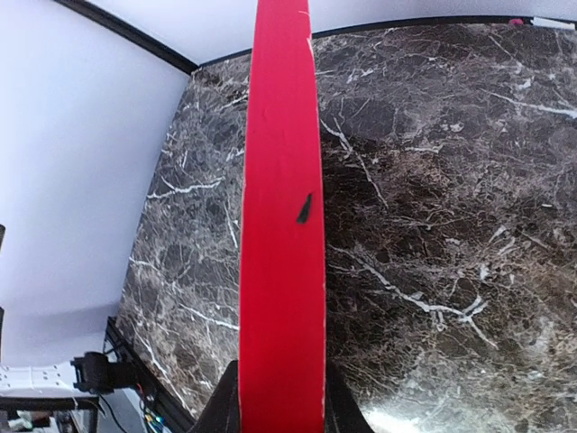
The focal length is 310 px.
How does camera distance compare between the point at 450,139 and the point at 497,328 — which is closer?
the point at 497,328

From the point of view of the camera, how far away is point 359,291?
33.9cm

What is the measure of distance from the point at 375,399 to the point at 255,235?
1.031 ft

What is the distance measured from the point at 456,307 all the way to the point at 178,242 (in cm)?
49.1

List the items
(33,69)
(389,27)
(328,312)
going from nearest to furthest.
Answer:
(328,312), (389,27), (33,69)

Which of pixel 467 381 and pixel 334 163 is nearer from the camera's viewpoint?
pixel 467 381

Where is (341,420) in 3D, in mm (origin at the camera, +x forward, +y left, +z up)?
(66, -16, -52)

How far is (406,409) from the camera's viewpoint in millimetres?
267

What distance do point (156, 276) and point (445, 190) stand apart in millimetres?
555

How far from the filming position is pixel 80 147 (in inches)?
24.00

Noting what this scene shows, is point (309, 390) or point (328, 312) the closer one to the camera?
point (309, 390)

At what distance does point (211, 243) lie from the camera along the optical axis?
1.693ft

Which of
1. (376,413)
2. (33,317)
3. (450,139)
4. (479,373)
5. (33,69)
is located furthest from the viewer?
(33,317)

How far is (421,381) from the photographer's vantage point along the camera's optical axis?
10.55 inches

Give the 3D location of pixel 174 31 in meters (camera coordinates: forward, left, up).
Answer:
(0.612, 0.251, 0.440)

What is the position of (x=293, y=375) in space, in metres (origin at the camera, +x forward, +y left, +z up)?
(0.066, -0.003, -0.037)

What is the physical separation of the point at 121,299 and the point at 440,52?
83.0 centimetres

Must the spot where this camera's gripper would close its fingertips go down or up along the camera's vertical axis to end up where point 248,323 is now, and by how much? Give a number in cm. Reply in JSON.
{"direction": "up", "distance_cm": 2.7}

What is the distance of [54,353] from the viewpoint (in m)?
0.609

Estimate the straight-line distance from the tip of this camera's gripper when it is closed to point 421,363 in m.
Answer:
0.253

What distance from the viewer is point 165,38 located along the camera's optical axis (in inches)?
25.66

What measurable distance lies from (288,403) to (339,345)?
0.984 feet

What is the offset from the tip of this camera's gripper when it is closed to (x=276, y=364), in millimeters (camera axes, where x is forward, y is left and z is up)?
(-27, 1, 18)

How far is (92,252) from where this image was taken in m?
0.669

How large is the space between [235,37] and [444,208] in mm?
548

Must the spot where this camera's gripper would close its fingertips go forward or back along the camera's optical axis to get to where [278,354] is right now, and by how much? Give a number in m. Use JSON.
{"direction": "back", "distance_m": 0.027}

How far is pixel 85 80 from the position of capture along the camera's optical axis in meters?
0.581
